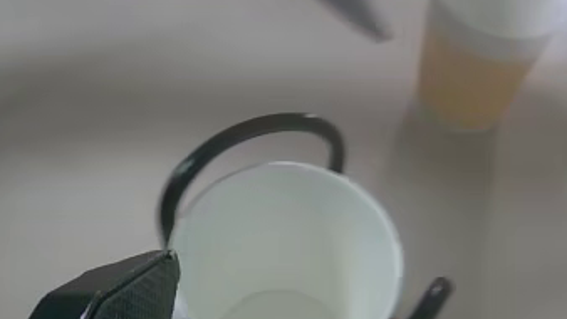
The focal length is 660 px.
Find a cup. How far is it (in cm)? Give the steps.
Position in the image: (492, 12)
Edge pixels: (427, 29), (543, 46)
Apparent size = √((543 - 427)² + (46 - 29)²) = 117 px
True size ≈ 6.0 cm
Depth = focal length × true size / apparent size = 660 × 6.0 / 117 = 33.8 cm
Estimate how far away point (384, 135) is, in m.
0.374
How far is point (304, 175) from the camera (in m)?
0.229
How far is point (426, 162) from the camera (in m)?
0.368
